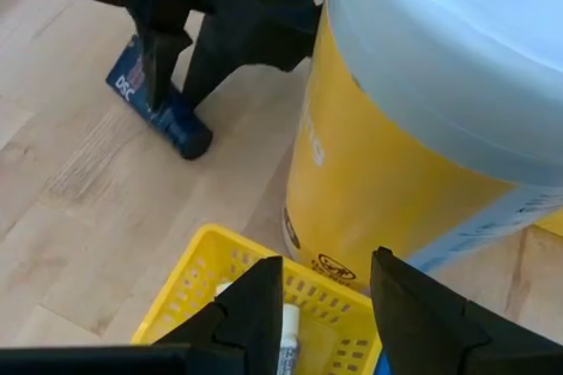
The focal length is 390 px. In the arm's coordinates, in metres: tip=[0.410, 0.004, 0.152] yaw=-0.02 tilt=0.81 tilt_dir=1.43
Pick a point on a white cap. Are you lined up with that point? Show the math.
White cap: pixel (291, 312)
Spot straight below the gripper: (275, 332)
Error right in the picture ≈ 0.008 m
Error up in the picture ≈ 0.009 m
Picture right, in the arm's axes = (cos(yaw), sin(yaw)) = (cos(-0.02), sin(-0.02)) = (1.000, -0.020)
Picture up, in the arm's axes = (-sin(yaw), cos(yaw)) = (0.020, 1.000)
Move = error right * picture right + error up * picture up = 0.008 * (1.000, -0.020) + 0.009 * (0.020, 1.000) = (0.008, 0.009) m
New position = tip + move = (0.410, 0.004) + (0.008, 0.009) = (0.418, 0.013) m
Length of the move = sqrt(0.008^2 + 0.009^2) = 0.012 m
Lined up (within 0.02 m)? 0.012 < 0.02, so yes
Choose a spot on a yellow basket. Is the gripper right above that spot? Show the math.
Yellow basket: pixel (339, 340)
Spot straight below the gripper: (275, 332)
Error right in the picture ≈ 0.039 m
Error up in the picture ≈ -0.006 m
Picture right, in the arm's axes = (cos(yaw), sin(yaw)) = (cos(-0.02), sin(-0.02)) = (1.000, -0.020)
Picture up, in the arm's axes = (-sin(yaw), cos(yaw)) = (0.020, 1.000)
Move = error right * picture right + error up * picture up = 0.039 * (1.000, -0.020) + (-0.006) * (0.020, 1.000) = (0.039, -0.007) m
New position = tip + move = (0.410, 0.004) + (0.039, -0.007) = (0.449, -0.003) m
Length of the move = sqrt(0.039^2 + (-0.007)^2) = 0.040 m
Lined up (within 0.02 m)? 0.040 >= 0.02, so no
